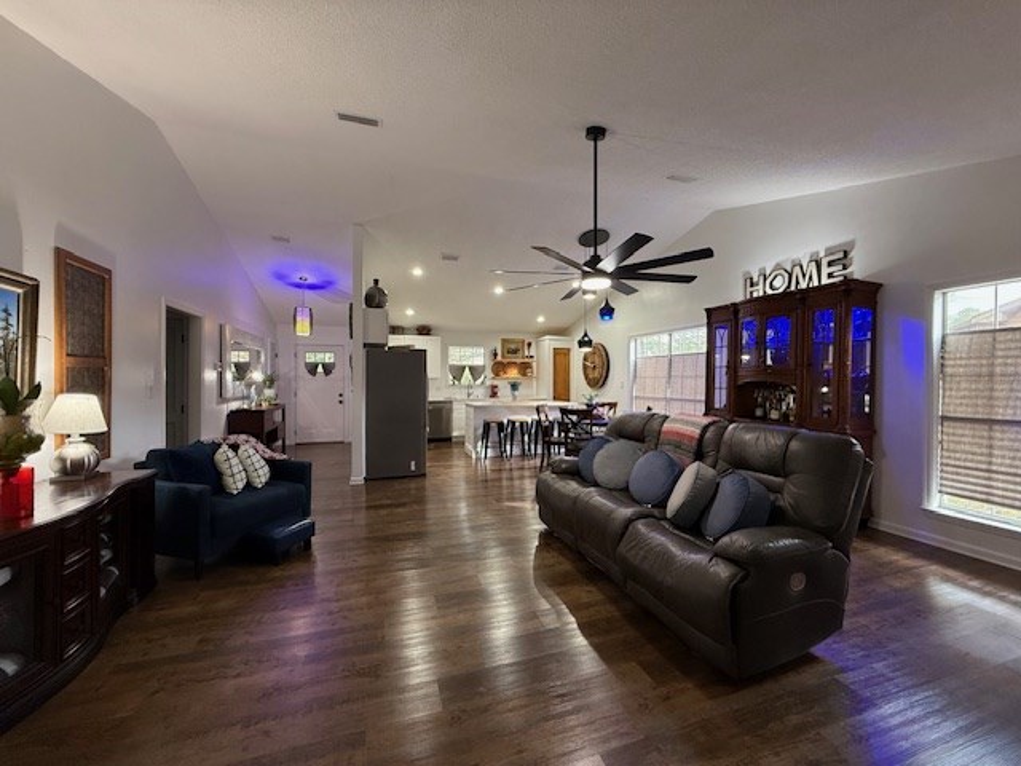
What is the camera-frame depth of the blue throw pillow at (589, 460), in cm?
376.4
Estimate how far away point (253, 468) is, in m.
3.658
